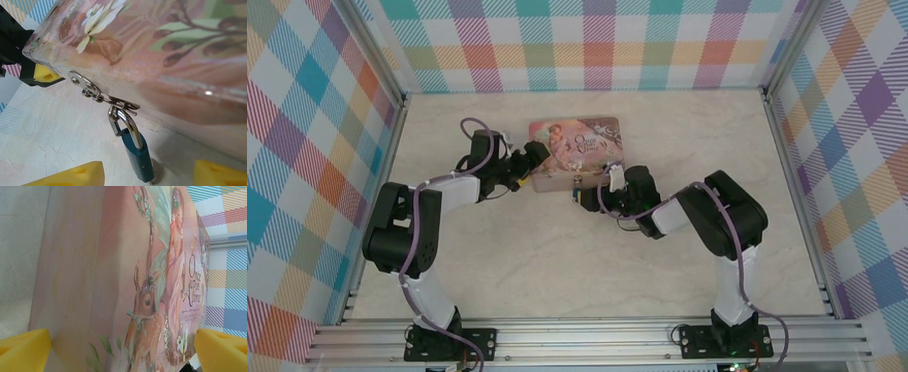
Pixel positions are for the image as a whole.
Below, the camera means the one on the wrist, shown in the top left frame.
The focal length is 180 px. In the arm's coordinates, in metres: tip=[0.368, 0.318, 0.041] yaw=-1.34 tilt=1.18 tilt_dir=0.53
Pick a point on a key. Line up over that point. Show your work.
Key: pixel (152, 169)
Where the gripper would land: (176, 180)
Error right in the picture ≈ -0.009 m
Error up in the picture ≈ 0.006 m
Picture right, in the arm's axes = (cos(yaw), sin(yaw)) = (cos(-1.34), sin(-1.34)) = (0.229, -0.973)
Picture up, in the arm's axes = (-sin(yaw), cos(yaw)) = (0.973, 0.229)
Move = error right × picture right + error up × picture up = -0.009 × (0.229, -0.973) + 0.006 × (0.973, 0.229) = (0.004, 0.010) m
Goal = tip + move = (0.368, 0.318) + (0.004, 0.010) = (0.372, 0.328) m
Distance to move = √(0.004² + 0.010²) = 0.011 m
Lined up before the move (within 0.02 m)? 0.011 < 0.02, so yes
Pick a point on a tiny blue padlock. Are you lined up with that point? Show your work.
Tiny blue padlock: pixel (140, 155)
Where the gripper would land: (176, 180)
Error right in the picture ≈ -0.005 m
Error up in the picture ≈ 0.009 m
Picture right, in the arm's axes = (cos(yaw), sin(yaw)) = (cos(-1.34), sin(-1.34)) = (0.229, -0.973)
Picture up, in the arm's axes = (-sin(yaw), cos(yaw)) = (0.973, 0.229)
Move = error right × picture right + error up × picture up = -0.005 × (0.229, -0.973) + 0.009 × (0.973, 0.229) = (0.008, 0.007) m
Goal = tip + move = (0.368, 0.318) + (0.008, 0.007) = (0.376, 0.325) m
Distance to move = √(0.008² + 0.007²) = 0.011 m
Lined up (within 0.02 m)? 0.011 < 0.02, so yes
